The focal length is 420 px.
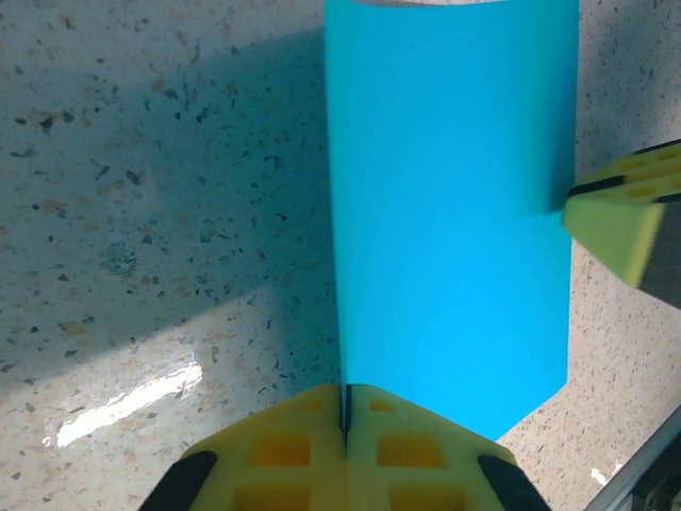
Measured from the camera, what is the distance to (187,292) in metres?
0.11

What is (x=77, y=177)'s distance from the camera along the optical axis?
90 mm

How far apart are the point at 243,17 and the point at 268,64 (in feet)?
0.04

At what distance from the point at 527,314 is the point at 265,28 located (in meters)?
0.16

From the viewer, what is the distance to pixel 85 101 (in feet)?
0.29

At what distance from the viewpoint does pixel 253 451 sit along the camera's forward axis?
6.7 cm

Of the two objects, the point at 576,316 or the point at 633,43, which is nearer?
the point at 633,43

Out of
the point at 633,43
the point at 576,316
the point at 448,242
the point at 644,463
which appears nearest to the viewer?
the point at 448,242

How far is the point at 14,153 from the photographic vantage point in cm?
8.3

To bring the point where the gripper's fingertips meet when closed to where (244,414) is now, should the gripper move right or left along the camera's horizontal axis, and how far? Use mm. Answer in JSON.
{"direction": "left", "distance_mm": 31}

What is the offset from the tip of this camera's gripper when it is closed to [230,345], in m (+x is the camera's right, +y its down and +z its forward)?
(-0.033, -0.008, 0.025)

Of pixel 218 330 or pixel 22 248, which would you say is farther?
pixel 218 330

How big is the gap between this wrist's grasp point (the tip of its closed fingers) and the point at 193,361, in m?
0.05

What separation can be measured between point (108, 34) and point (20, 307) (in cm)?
6.2

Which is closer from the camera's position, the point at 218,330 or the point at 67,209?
the point at 67,209

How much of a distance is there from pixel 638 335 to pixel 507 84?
0.733 ft

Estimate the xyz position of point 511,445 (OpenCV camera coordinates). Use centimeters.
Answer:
(9.2, 10.2, 22.0)

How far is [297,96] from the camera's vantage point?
11.2 cm

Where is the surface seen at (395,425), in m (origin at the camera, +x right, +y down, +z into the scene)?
(0.009, 0.029, 0.071)

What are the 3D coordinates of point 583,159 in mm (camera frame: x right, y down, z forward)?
(114, -45, 193)

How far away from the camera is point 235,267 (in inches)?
4.48

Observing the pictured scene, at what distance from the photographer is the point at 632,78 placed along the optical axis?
0.20 m

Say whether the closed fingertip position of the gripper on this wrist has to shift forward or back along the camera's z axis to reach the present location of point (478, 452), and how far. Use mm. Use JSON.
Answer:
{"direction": "back", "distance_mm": 30}

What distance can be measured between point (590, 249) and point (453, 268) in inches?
2.49

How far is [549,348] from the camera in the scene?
0.21m

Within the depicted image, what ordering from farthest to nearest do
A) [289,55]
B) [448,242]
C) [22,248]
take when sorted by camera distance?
[448,242]
[289,55]
[22,248]

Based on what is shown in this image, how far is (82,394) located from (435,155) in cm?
12.3
